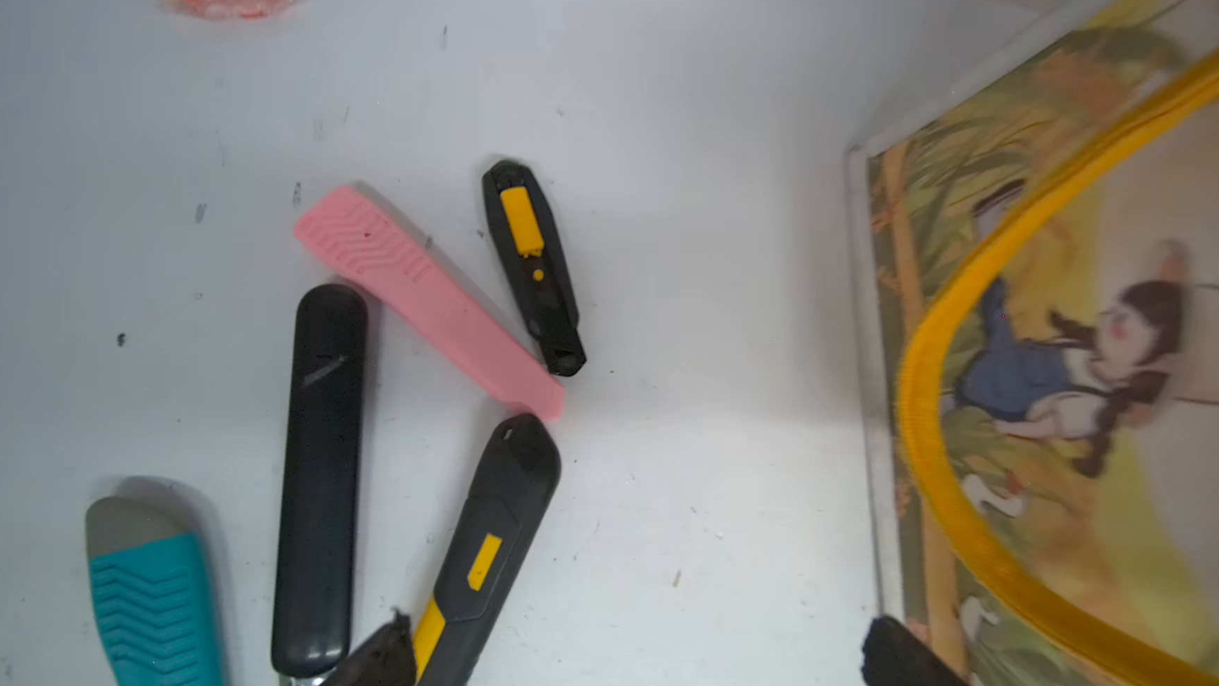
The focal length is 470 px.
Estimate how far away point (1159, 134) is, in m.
0.147
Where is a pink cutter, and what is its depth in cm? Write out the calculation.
Position in the image: (353, 237)
Endpoints: (316, 204), (556, 419)
Size in the image = √((556 − 316)² + (419 − 204)²) = 322 px
Physical size ≈ 14.3 cm
Depth = focal length × physical size / size in the image = 470 × 14.3 / 322 = 20.9 cm
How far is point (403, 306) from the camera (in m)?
0.218
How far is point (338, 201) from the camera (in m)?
0.217
